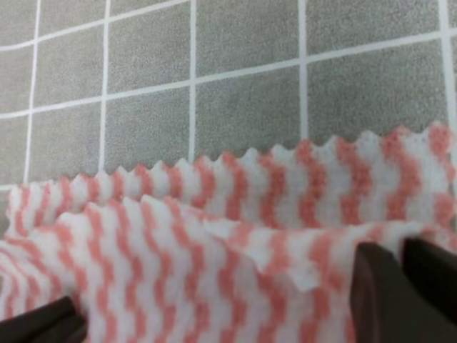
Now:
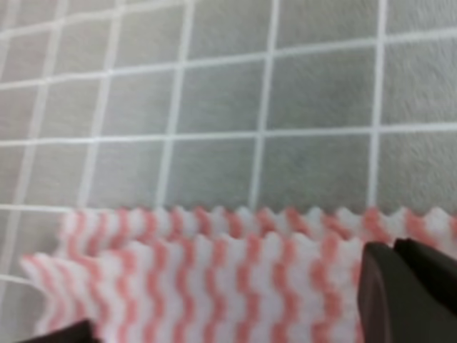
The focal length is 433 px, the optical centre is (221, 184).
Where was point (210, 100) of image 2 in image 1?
[139, 53]
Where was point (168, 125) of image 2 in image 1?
[102, 85]
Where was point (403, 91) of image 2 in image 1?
[327, 15]
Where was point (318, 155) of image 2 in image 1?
[250, 95]
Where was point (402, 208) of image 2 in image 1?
[333, 136]
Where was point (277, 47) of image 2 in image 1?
out of view
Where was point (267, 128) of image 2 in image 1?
[198, 74]
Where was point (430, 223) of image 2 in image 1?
[361, 147]
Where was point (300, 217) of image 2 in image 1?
[236, 160]
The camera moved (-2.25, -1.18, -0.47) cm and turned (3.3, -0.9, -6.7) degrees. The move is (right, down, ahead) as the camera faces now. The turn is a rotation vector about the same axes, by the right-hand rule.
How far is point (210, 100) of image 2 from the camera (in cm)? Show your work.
Same point in image 1: (139, 53)
Lens distortion: small
With the camera's turn undone = (139, 53) rotated by (-3.3, 0.9, 6.7) degrees = (161, 72)
Shift in x = 161 - 210 = -49 px
Pixels from centre = 161 - 221 = -60 px
Depth = (focal length × move right - pixels from centre × move ahead) / shift = (433 × (-2.25) - (-60) × (-0.47)) / (-49) = (-974.25 - 28.2) / (-49) = -1002.45 / (-49) = 20.5 cm
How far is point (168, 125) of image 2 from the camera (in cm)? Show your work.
Same point in image 1: (102, 85)
Lens distortion: small
With the camera's turn undone = (102, 85) rotated by (-3.3, 0.9, 6.7) degrees = (121, 99)
Shift in x = 121 - 168 = -47 px
Pixels from centre = 121 - 221 = -100 px
Depth = (focal length × move right - pixels from centre × move ahead) / shift = (433 × (-2.25) - (-100) × (-0.47)) / (-47) = (-974.25 - 47) / (-47) = -1021.25 / (-47) = 21.7 cm
